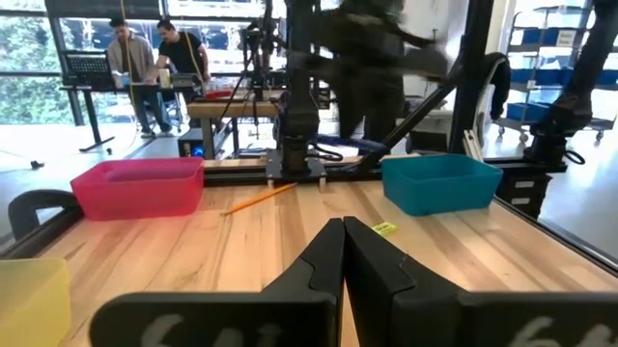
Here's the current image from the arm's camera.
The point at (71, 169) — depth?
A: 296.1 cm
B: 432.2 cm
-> A
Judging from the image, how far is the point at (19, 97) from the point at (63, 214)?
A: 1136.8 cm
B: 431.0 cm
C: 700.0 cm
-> B
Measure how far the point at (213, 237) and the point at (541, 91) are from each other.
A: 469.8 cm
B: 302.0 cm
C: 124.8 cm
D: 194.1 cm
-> A
